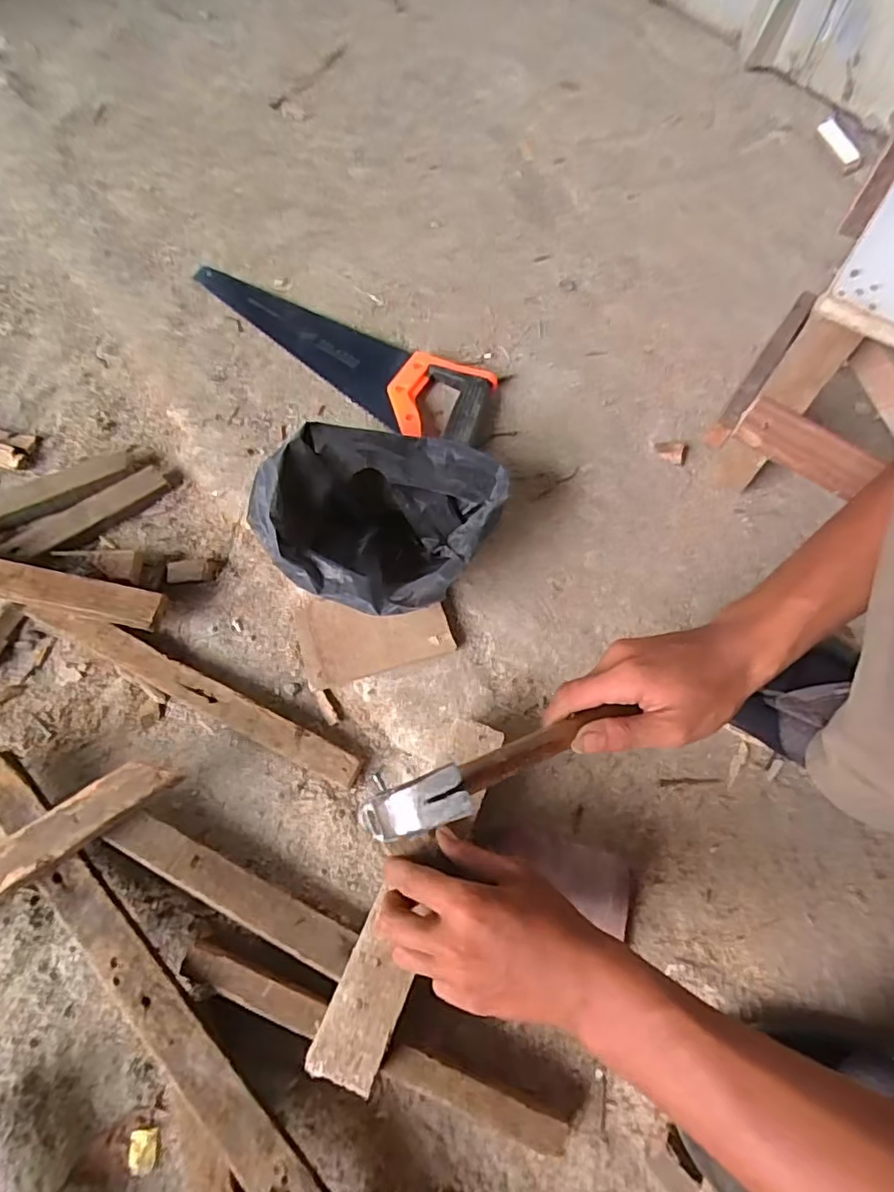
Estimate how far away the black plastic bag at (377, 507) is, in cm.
51.4
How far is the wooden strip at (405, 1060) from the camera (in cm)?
41.3
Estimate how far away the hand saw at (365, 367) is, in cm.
67.0
